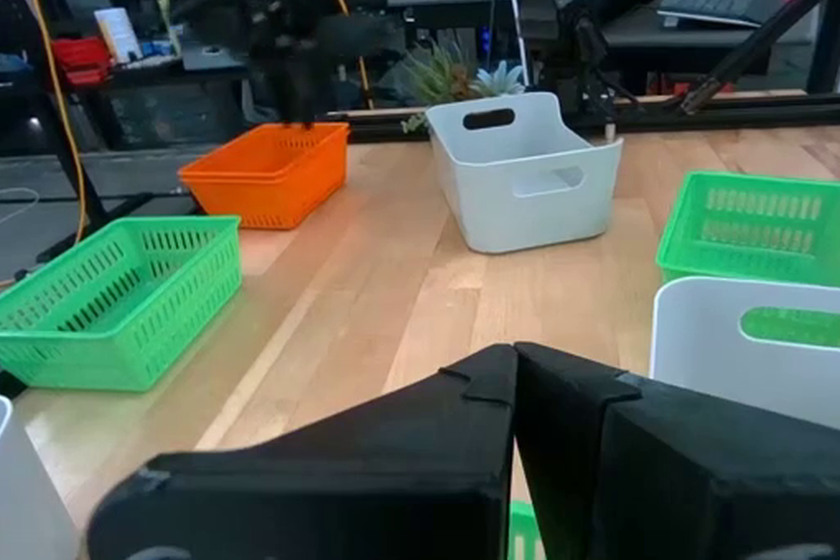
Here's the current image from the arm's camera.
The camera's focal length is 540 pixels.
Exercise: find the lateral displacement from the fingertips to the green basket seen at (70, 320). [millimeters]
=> About 297 millimeters left.
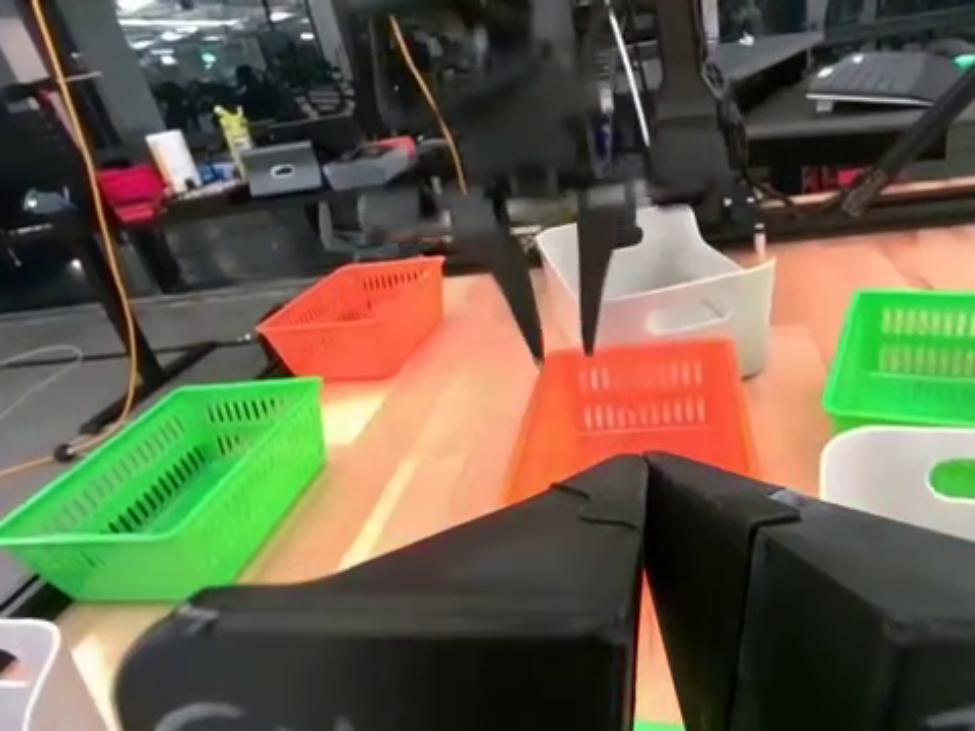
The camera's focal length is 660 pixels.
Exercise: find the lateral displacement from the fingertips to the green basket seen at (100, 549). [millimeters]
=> About 252 millimeters left.
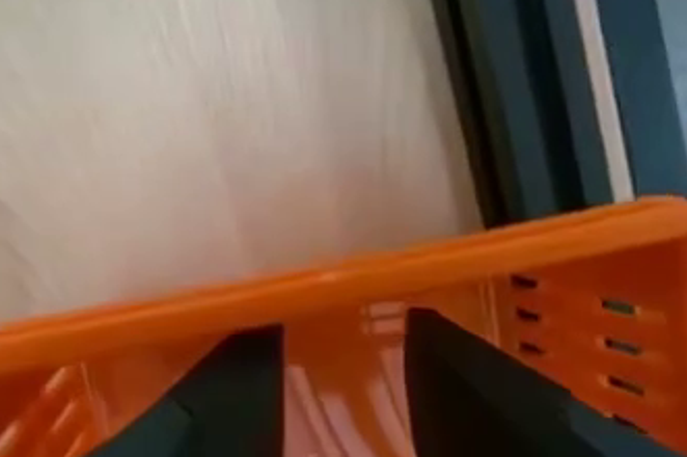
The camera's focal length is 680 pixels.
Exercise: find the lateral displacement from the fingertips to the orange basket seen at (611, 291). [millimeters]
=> About 42 millimeters right.
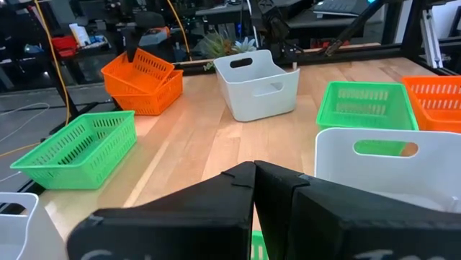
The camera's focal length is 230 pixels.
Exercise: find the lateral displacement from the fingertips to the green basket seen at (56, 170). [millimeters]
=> About 254 millimeters left.
